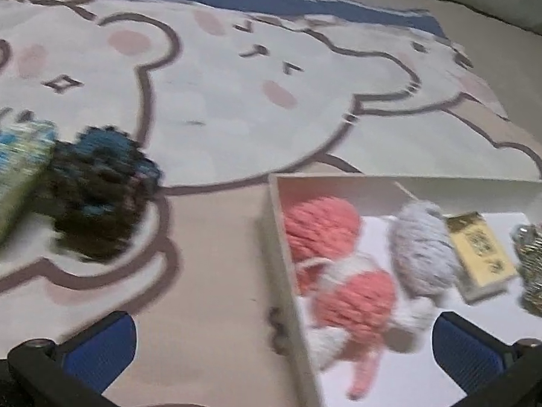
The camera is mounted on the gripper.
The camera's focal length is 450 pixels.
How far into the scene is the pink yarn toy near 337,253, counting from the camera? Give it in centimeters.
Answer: 31.0 cm
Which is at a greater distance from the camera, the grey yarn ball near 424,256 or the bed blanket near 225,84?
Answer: The bed blanket
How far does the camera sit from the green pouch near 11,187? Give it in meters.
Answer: 0.239 m
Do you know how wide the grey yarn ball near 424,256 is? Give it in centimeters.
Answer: 4.9 cm
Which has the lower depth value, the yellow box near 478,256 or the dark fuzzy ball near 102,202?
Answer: The dark fuzzy ball
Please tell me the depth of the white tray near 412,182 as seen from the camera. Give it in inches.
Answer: 14.6 in
